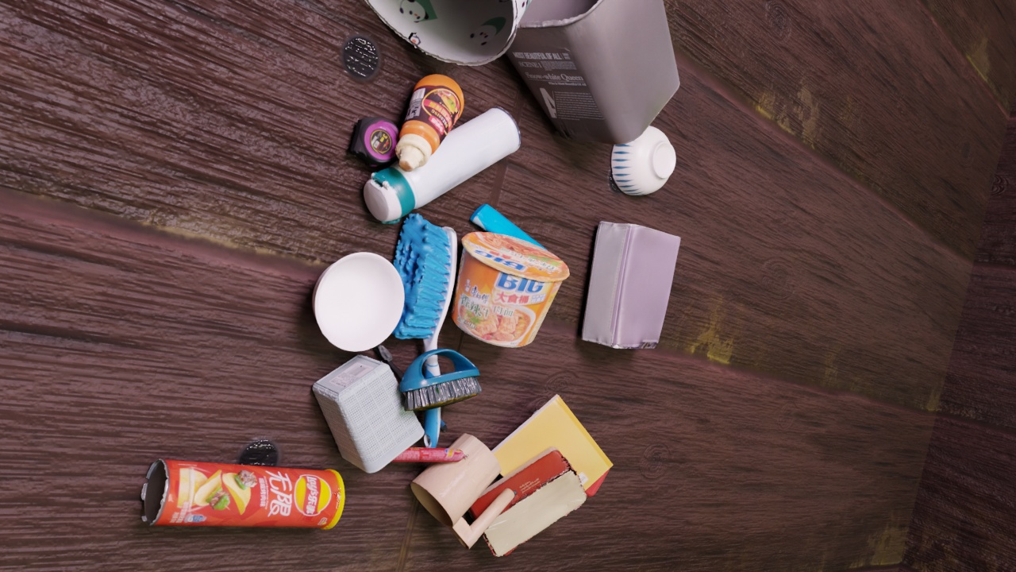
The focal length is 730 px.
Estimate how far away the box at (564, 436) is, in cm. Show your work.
Opposite edges: (541, 406), (602, 483)
Actual span across the line of sight ~ 16.0 cm
Span in pixels = sqrt((602 - 541)**2 + (483 - 406)**2) = 98 px
Depth = focal length * actual span / span in pixels = 730 * 16.0 / 98 = 119.2 cm
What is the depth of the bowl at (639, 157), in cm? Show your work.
Opposite edges: (648, 126), (648, 194)
Actual span across the line of sight ~ 11.2 cm
Span in pixels = 194 - 126 = 68 px
Depth = focal length * actual span / span in pixels = 730 * 11.2 / 68 = 120.2 cm
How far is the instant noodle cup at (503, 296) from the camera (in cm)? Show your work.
Opposite edges: (461, 240), (568, 275)
Actual span across the line of sight ~ 15.4 cm
Span in pixels = sqrt((568 - 461)**2 + (275 - 240)**2) = 113 px
Depth = focal length * actual span / span in pixels = 730 * 15.4 / 113 = 99.5 cm
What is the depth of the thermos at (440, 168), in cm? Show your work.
Opposite edges: (367, 208), (515, 121)
Actual span across the line of sight ~ 22.2 cm
Span in pixels = sqrt((515 - 367)**2 + (208 - 121)**2) = 172 px
Depth = focal length * actual span / span in pixels = 730 * 22.2 / 172 = 94.2 cm
